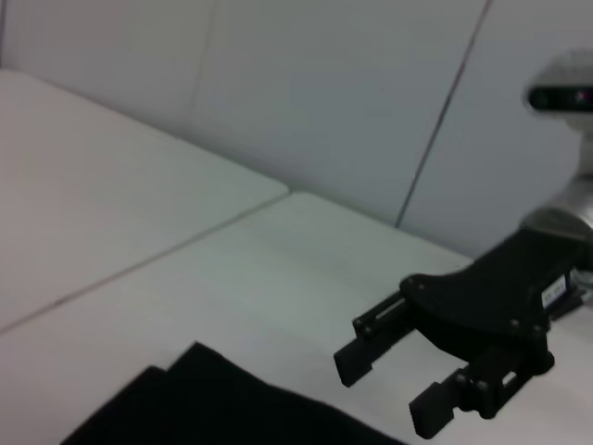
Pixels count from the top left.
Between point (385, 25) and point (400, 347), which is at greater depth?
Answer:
point (385, 25)
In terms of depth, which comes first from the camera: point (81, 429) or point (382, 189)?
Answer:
point (81, 429)
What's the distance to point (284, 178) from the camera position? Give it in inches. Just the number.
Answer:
34.3
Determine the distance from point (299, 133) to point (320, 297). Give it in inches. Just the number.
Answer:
13.7
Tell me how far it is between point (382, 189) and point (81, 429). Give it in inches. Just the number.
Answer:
22.5
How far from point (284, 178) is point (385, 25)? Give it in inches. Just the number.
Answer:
10.4
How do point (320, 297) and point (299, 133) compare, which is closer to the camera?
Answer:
point (320, 297)
